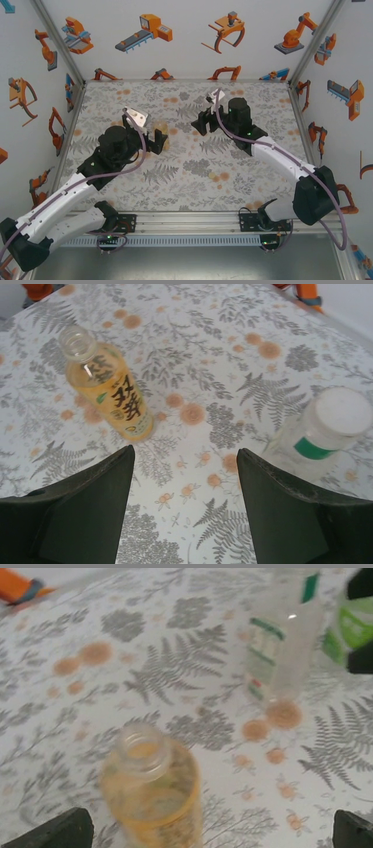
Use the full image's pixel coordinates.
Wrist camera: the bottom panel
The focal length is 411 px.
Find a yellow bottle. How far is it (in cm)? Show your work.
Position in the image: (154, 801)
Edges: (107, 804), (200, 798)
Size in the image = √((200 - 107)² + (804 - 798)²) = 93 px
Physical size ≈ 5.7 cm
Depth = focal length · physical size / size in the image = 411 · 5.7 / 93 = 25.2 cm
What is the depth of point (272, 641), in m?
0.393
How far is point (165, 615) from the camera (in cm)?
55.6
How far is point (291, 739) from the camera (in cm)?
46.3
